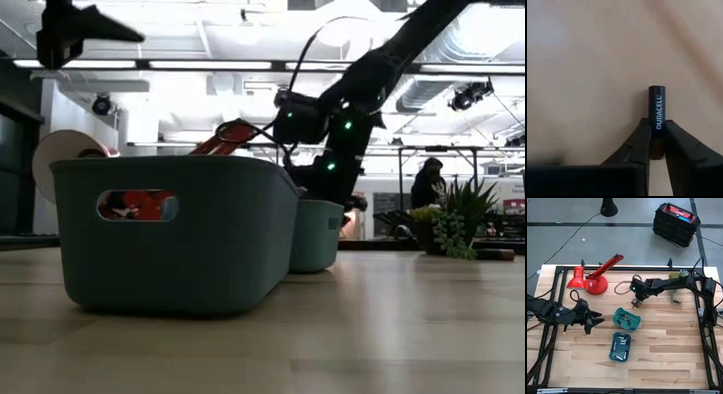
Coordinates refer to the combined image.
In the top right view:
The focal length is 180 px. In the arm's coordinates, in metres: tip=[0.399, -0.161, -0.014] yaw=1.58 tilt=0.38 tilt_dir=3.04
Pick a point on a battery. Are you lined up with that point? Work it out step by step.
Battery: pixel (657, 111)
Going straight down, the gripper lands at: (658, 129)
Gap right in the picture ≈ -0.003 m
Gap up in the picture ≈ 0.012 m
Picture right, in the arm's axes = (cos(yaw), sin(yaw)) = (cos(1.58), sin(1.58)) = (-0.009, 1.000)
Picture up, in the arm's axes = (-sin(yaw), cos(yaw)) = (-1.000, -0.009)
Move = gap right × picture right + gap up × picture up = -0.003 × (-0.009, 1.000) + 0.012 × (-1.000, -0.009) = (-0.012, -0.003) m
Goal = tip + move = (0.399, -0.161) + (-0.012, -0.003) = (0.387, -0.164) m
Distance to move = √((-0.012)² + (-0.003)²) = 0.012 m
Lined up (within 0.02 m)? 0.012 < 0.02, so yes
